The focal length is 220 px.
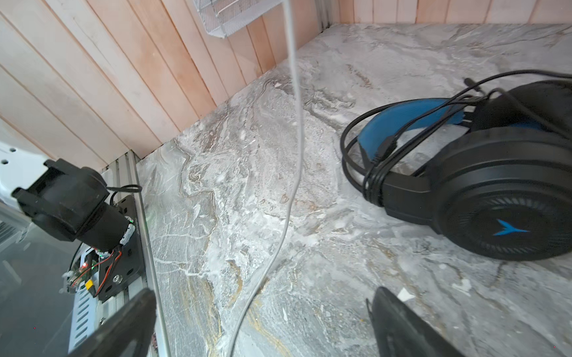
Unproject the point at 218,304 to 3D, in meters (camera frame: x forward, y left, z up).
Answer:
(0.255, 0.079, -0.137)

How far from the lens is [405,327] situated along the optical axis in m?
0.082

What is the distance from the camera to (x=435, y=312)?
0.672 ft

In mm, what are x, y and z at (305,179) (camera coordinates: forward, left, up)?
(337, -26, -2)

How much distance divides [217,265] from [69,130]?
538 mm

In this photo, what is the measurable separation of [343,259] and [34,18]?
69.8 cm

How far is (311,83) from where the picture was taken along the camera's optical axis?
20.18 inches

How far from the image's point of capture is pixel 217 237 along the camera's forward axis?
316mm

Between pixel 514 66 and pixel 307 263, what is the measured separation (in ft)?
1.327

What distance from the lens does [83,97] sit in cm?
48.2

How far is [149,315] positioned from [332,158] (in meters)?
0.305

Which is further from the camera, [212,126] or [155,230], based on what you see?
[212,126]

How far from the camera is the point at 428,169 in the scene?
0.692 ft

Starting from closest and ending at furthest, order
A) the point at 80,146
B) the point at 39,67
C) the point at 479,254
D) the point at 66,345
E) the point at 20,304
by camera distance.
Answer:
1. the point at 479,254
2. the point at 66,345
3. the point at 20,304
4. the point at 39,67
5. the point at 80,146

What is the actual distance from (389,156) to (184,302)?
284 millimetres

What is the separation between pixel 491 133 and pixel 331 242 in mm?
165

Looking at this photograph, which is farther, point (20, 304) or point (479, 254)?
point (20, 304)

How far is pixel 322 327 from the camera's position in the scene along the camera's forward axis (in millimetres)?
217

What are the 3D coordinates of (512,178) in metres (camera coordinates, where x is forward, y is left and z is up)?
(0.163, -0.146, 0.000)

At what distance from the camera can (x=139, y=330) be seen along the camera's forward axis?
0.241ft

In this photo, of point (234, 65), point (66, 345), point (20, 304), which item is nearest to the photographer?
point (66, 345)

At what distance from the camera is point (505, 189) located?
166 millimetres

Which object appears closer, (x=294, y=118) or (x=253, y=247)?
(x=253, y=247)
